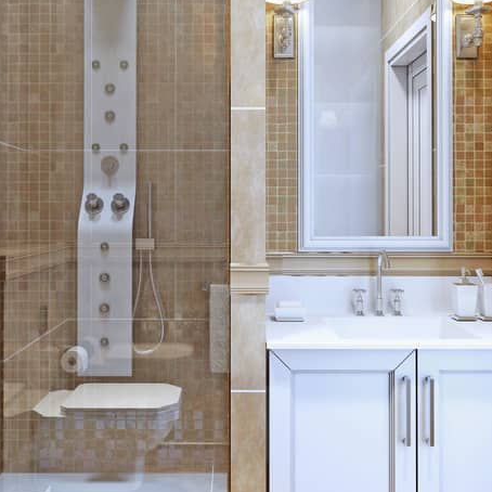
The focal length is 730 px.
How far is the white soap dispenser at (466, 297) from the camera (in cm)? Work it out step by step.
Opposite edges: (465, 279), (465, 320)
Actual size ≈ 13.4 cm
Apparent size = 320 − 279 = 41 px
Distance = focal length × actual size / apparent size = 730 × 13.4 / 41 = 238.6 cm
